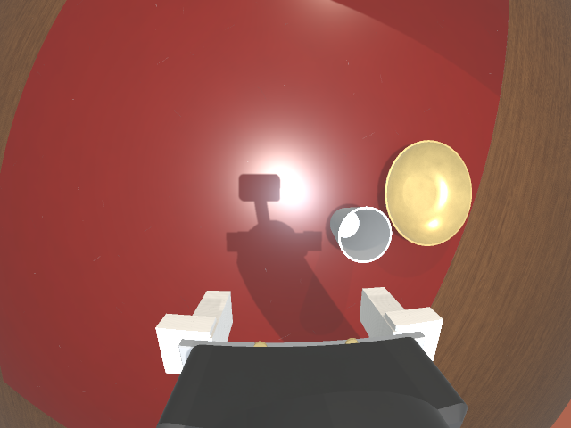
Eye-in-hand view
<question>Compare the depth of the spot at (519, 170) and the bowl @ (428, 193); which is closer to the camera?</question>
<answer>the bowl @ (428, 193)</answer>
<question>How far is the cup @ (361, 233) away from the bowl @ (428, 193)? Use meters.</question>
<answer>0.155 m</answer>
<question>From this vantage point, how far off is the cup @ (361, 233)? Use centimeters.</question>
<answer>45.9 cm</answer>
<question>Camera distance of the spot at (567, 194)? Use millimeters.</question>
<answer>1468 mm</answer>
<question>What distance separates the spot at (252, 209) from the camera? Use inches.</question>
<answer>18.5 in</answer>
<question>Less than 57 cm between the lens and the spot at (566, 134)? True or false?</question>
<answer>false</answer>
